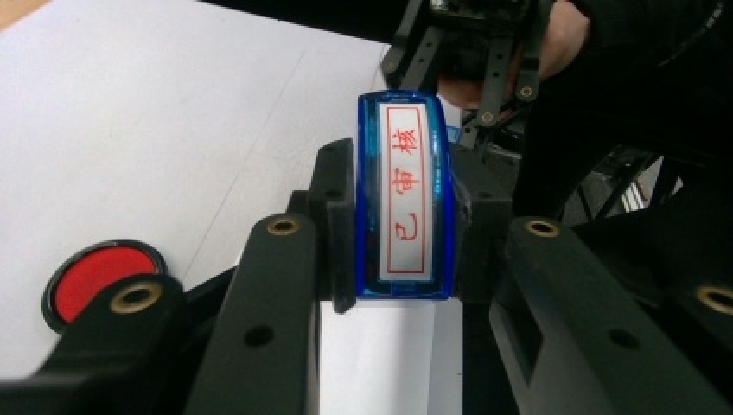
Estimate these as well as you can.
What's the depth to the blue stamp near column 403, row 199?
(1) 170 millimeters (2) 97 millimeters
2
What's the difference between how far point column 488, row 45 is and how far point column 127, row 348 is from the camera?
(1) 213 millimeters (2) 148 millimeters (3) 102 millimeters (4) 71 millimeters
2
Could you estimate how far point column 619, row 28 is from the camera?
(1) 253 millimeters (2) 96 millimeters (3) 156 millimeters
1
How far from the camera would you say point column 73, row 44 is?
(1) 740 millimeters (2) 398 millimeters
2
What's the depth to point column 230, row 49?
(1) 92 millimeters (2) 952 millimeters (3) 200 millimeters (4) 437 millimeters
4
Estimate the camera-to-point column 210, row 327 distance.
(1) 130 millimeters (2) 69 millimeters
2
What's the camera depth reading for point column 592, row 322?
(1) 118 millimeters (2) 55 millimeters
2
